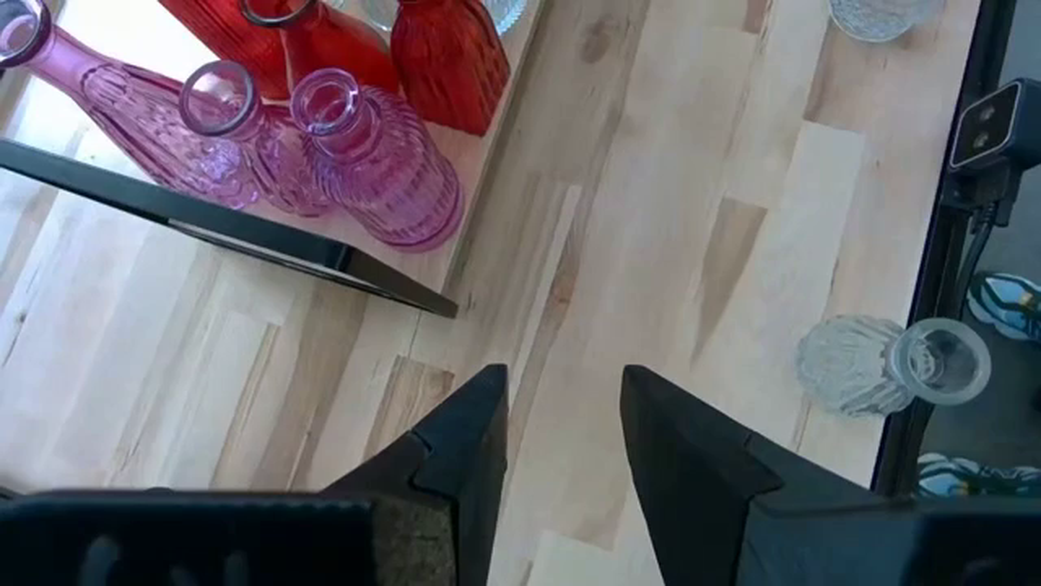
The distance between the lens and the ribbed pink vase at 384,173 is 24.5 cm.
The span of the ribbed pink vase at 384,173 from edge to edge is 5.5 cm.
